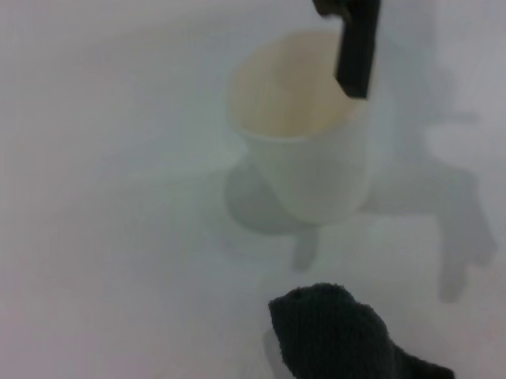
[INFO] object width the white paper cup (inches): 2.1
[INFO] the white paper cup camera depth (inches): 8.5
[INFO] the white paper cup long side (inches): 3.9
